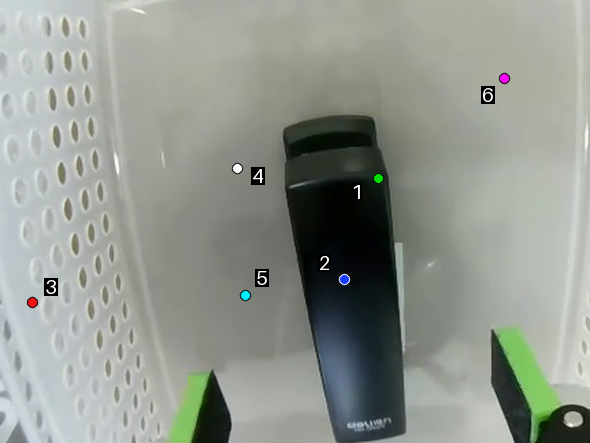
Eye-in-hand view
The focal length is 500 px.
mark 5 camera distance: 198 mm
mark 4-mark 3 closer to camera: mark 3
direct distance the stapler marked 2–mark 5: 67 mm
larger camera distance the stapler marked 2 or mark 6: mark 6
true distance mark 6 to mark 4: 105 mm
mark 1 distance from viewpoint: 130 mm
